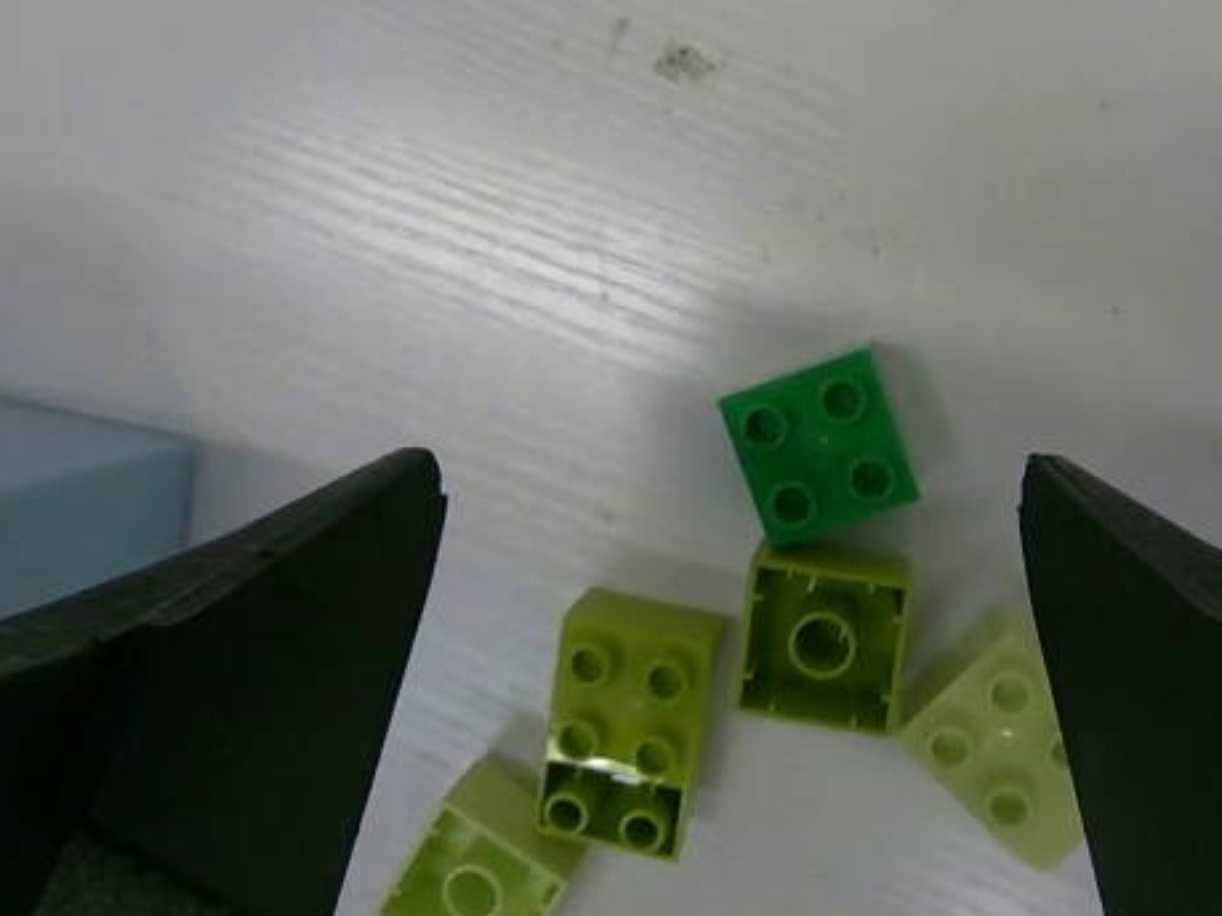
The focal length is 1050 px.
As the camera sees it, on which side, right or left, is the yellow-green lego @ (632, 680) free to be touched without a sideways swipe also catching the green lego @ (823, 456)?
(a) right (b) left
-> b
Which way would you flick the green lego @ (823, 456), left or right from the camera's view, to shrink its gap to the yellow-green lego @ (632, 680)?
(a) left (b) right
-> a
